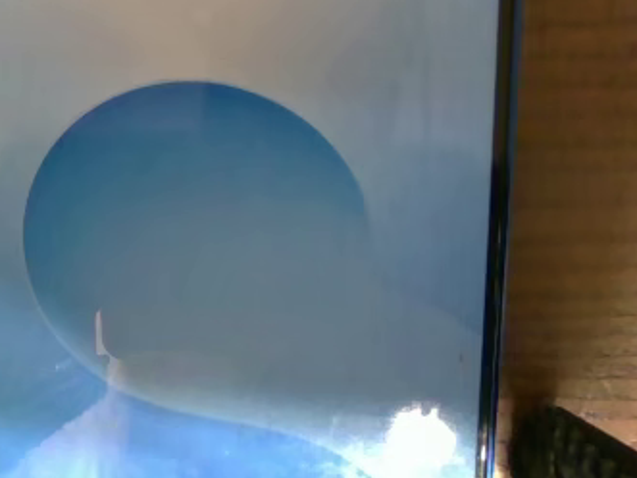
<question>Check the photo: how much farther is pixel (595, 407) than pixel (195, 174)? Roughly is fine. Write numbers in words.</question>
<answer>One inch.</answer>
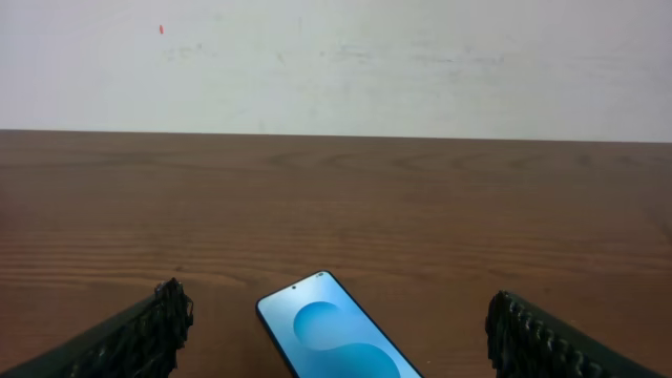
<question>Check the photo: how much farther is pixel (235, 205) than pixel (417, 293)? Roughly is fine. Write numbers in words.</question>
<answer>Four inches.</answer>
